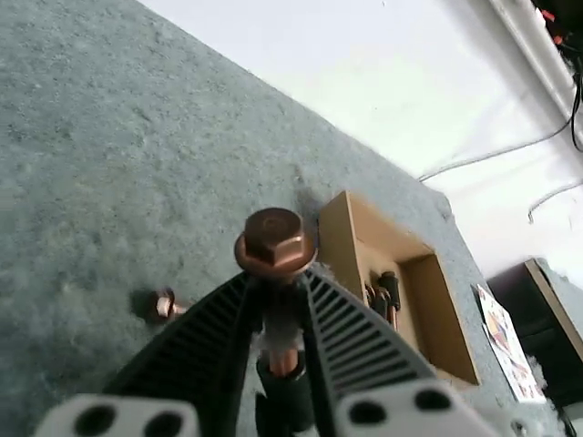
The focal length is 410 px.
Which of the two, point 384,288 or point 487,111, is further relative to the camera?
point 487,111

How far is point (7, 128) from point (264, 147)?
8.78 inches

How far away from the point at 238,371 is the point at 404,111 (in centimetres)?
55.4

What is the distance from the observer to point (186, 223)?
10.60 inches

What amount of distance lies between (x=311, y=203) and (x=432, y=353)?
185 mm

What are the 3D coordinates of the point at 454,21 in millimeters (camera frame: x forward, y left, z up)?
(486, -192, 233)

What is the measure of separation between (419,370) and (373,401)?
0.014 m

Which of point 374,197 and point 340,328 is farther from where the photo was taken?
point 374,197

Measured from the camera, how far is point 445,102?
1.940 feet

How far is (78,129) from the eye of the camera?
0.823ft

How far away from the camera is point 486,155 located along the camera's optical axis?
2.331ft

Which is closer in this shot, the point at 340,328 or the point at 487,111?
the point at 340,328

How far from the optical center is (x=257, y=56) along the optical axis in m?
0.463

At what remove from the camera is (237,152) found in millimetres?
362

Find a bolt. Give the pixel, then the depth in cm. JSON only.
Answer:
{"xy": [276, 242], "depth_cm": 9.8}

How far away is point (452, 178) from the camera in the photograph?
29.09 inches

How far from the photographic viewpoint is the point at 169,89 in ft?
1.124

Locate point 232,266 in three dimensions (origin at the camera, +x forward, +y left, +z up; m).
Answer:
(0.278, 0.040, -0.032)
